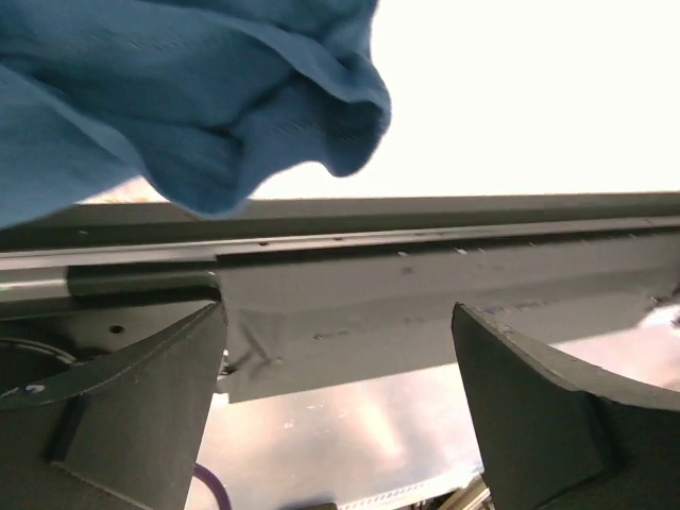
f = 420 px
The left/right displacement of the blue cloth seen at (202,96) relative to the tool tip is 4 cm left.
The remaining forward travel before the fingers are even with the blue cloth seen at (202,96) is 5 cm.
